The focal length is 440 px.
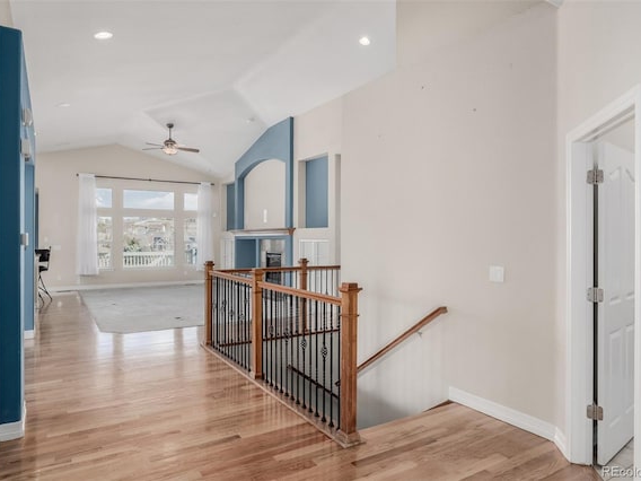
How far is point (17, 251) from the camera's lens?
2745 mm

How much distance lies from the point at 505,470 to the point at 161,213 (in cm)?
1114

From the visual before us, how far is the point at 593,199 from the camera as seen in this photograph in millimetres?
2667

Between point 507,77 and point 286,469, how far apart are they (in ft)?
9.89

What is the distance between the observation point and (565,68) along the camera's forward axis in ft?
8.88

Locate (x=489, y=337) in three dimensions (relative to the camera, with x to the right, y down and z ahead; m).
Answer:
(1.28, 0.73, 3.33)

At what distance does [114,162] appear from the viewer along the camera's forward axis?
11253 mm

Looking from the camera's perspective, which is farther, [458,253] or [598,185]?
[458,253]

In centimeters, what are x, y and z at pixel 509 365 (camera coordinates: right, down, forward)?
(138, 91, 319)

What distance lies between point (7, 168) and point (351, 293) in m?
2.33

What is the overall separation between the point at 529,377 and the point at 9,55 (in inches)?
158

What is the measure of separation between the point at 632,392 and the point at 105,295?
975cm

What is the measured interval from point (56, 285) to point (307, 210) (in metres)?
6.72

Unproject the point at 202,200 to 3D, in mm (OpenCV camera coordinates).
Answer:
(-3381, -1148, 12425)

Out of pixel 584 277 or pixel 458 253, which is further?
pixel 458 253

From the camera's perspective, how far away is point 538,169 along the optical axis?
2983 millimetres

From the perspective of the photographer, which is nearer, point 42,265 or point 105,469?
point 105,469

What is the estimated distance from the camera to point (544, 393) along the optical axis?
2.98m

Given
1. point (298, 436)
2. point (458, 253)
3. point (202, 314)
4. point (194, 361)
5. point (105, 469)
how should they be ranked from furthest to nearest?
point (202, 314)
point (194, 361)
point (458, 253)
point (298, 436)
point (105, 469)

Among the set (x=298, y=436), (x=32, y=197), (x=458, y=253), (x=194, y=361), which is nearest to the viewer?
(x=298, y=436)

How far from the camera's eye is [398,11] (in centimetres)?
483

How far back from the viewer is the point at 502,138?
321 cm

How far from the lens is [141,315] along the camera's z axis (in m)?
7.30
